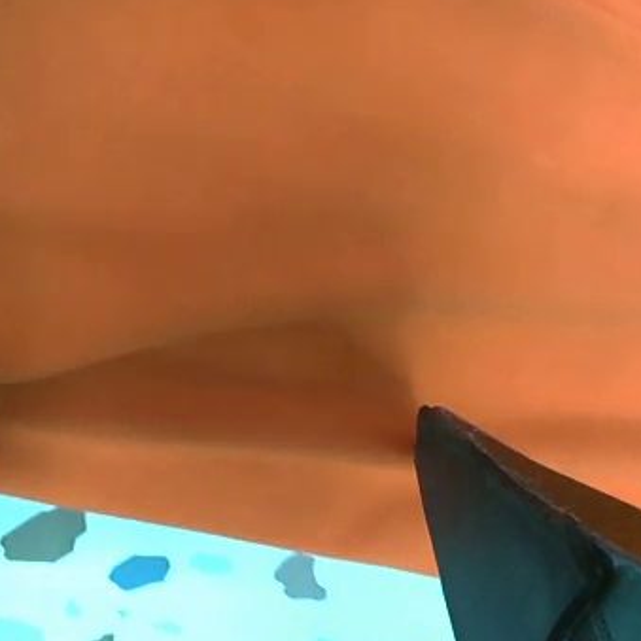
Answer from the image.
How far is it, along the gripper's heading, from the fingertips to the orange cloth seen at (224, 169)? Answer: Still 2.5 cm.
